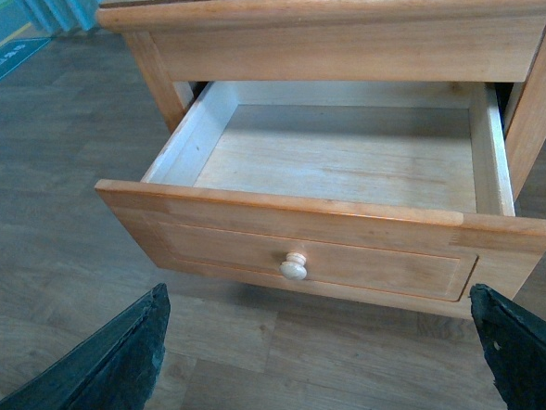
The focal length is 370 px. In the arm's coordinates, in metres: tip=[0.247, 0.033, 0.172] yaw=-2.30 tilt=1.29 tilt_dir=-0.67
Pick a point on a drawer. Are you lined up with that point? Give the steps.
Drawer: at (378, 180)
Going straight down, the gripper lands: below the picture
Error right in the picture ≈ 0.063 m
Error up in the picture ≈ 0.271 m
Picture right, in the arm's axes = (cos(yaw), sin(yaw)) = (cos(-2.30), sin(-2.30)) = (-0.666, -0.746)
Picture up, in the arm's axes = (-sin(yaw), cos(yaw)) = (0.746, -0.666)
Move = error right × picture right + error up × picture up = 0.063 × (-0.666, -0.746) + 0.271 × (0.746, -0.666) = (0.160, -0.227) m
New position = tip + move = (0.247, 0.033) + (0.160, -0.227) = (0.407, -0.194) m
Length of the move = √(0.160² + (-0.227)²) = 0.278 m
Lined up (within 0.02 m)? 0.278 ≥ 0.02, so no
